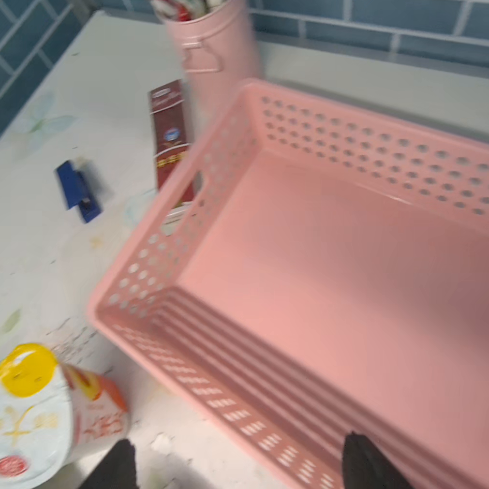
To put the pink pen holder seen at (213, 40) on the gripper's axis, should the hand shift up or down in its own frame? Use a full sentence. To aim directly at the pink pen holder seen at (213, 40), the end effector must shift, in its own frame, up.
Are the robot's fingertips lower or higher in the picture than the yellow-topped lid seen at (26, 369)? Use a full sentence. The robot's fingertips are lower in the picture.
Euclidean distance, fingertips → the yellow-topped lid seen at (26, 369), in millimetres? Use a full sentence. Distance from the claw tips to the yellow-topped lid seen at (26, 369) is estimated at 220 mm.
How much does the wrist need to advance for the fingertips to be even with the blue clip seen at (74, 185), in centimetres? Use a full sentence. Counting only the direction the gripper points, the blue clip seen at (74, 185) is ahead of the jaw tips by 34 cm.
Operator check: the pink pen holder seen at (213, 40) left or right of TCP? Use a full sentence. In the photo, the pink pen holder seen at (213, 40) is found to the left of the gripper.
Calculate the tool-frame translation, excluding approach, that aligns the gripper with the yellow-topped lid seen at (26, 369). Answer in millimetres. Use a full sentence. To line the gripper up with the yellow-topped lid seen at (26, 369) in its own frame, it should move 158 mm left and 89 mm down.
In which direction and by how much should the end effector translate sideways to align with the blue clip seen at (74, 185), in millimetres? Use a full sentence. The lateral move that lines the hand up with the blue clip seen at (74, 185) is 202 mm left.
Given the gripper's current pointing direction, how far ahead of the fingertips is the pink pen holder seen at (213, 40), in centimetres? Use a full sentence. The fingertips would draw level with the pink pen holder seen at (213, 40) after a forward move of 33 cm.
